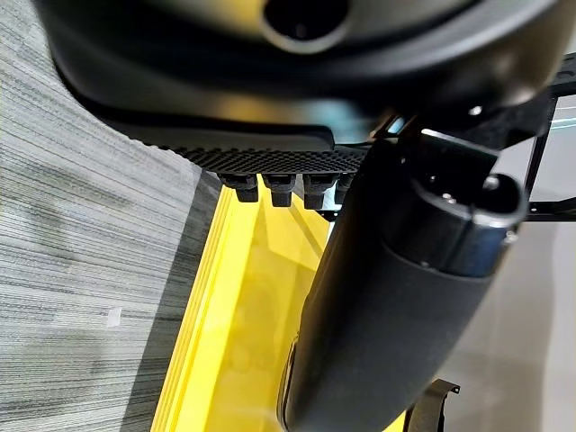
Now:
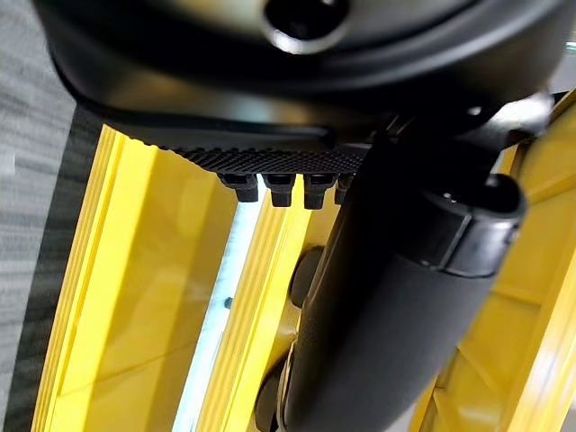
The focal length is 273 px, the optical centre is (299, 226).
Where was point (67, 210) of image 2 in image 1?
[157, 352]
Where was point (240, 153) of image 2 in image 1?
on the gripper
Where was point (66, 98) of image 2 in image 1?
[167, 251]
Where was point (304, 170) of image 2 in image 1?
on the gripper
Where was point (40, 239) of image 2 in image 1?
[132, 387]
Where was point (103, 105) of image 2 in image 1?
on the gripper
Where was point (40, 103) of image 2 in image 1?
[147, 259]
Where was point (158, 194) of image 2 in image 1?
[240, 331]
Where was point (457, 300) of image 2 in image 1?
on the gripper
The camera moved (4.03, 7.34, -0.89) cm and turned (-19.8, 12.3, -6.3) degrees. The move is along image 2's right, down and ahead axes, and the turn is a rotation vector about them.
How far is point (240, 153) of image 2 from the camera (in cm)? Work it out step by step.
Same point in image 1: it moves with the camera, so can't triangulate
Estimated depth ≈ 8.4 cm
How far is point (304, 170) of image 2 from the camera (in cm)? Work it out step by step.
Same point in image 1: it moves with the camera, so can't triangulate
Estimated depth ≈ 10.0 cm
